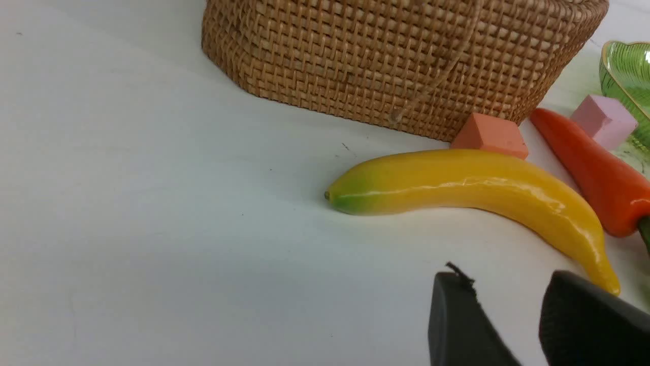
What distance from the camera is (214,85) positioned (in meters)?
0.318

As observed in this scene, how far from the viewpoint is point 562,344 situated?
0.104 meters

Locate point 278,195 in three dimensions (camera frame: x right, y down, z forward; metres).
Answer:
(-0.029, 0.004, 0.269)

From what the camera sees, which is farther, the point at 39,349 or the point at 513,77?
the point at 513,77

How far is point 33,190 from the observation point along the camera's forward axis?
217 millimetres

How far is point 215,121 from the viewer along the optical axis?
293 millimetres

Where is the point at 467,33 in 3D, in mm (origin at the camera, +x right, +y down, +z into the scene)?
(82, -91, 271)

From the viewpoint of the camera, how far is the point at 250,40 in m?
0.286

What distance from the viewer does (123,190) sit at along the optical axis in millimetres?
234

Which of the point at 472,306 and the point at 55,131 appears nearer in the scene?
the point at 472,306

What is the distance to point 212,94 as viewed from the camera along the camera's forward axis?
31.1cm

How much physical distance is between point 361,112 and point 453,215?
3.74 inches

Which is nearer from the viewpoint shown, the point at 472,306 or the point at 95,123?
the point at 472,306

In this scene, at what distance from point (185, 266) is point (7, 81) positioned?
15.4cm

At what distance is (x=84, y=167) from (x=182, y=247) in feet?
0.222

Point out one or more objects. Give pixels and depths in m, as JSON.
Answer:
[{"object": "orange-red foam cube", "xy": [490, 134], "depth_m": 0.305}, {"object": "long curved yellow toy banana", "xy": [473, 177], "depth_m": 0.274}]

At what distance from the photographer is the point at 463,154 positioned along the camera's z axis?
0.280 meters
